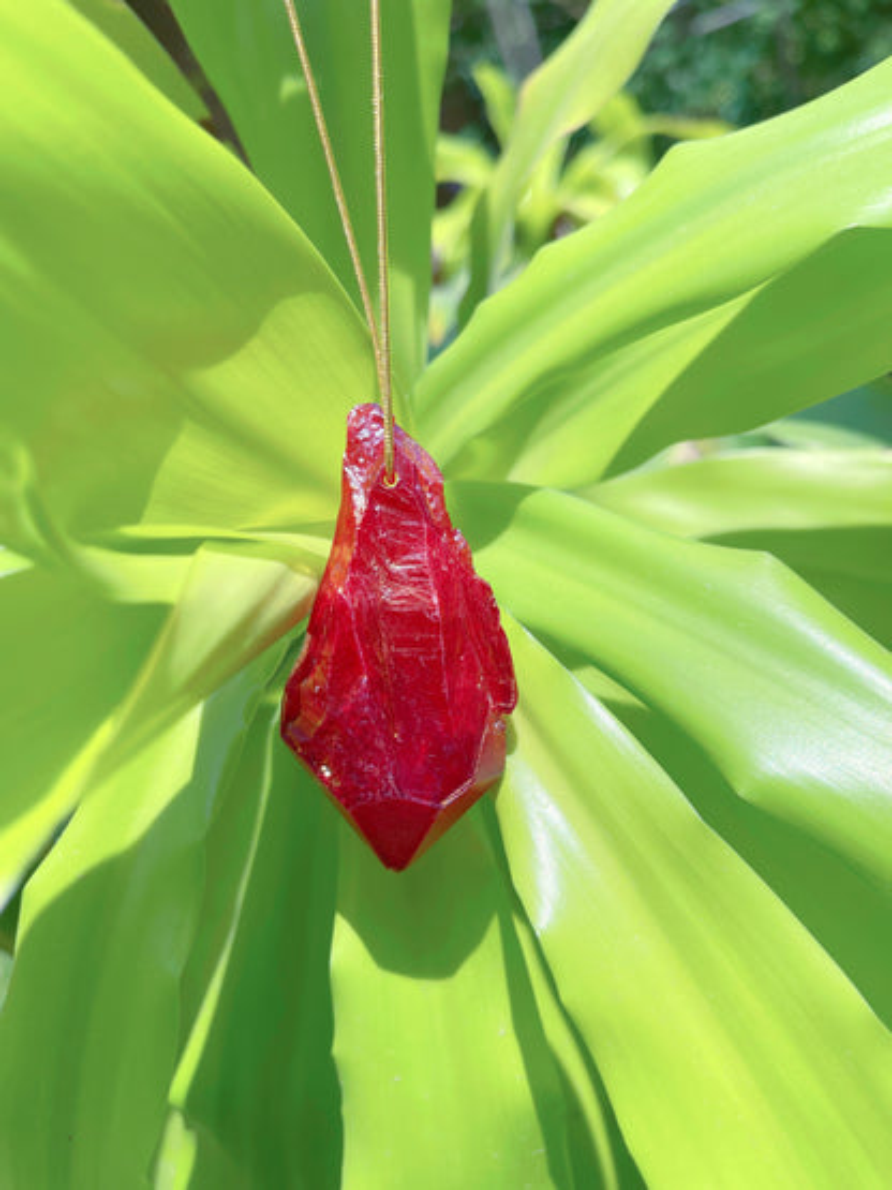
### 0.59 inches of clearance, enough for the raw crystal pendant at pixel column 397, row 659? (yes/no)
No

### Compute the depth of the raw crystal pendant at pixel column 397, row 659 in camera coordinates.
Around 7.8 inches

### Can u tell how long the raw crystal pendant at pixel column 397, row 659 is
Around 2.1 inches

